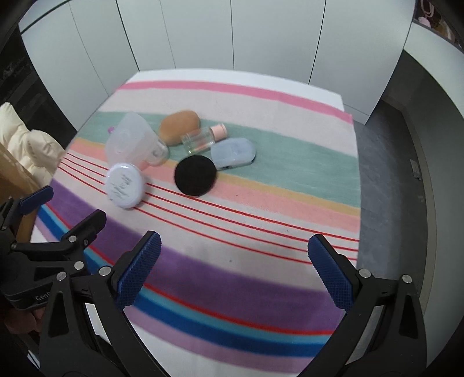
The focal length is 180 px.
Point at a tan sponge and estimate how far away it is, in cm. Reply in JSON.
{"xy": [180, 126], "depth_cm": 24.3}
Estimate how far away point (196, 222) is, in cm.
19.5
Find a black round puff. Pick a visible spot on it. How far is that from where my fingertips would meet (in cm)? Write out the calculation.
Where the fingertips would meet: pixel (234, 231), depth ≈ 12.9 cm
Black round puff: pixel (195, 175), depth ≈ 21.4 cm
Forward = object depth - fingertip depth = 21.4 - 12.9 = 8.5 cm
Right of the fingertips ≈ -4.6 cm
Down from the fingertips ≈ -4.5 cm
Straight-line distance = √(forward² + right² + down²) = √(8.5² + (-4.6)² + (-4.5)²) = 10.7 cm
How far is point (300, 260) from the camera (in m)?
0.169
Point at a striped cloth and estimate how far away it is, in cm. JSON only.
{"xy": [261, 122], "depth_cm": 26.2}
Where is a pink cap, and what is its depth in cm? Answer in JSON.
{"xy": [219, 131], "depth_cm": 22.8}
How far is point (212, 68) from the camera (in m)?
1.003
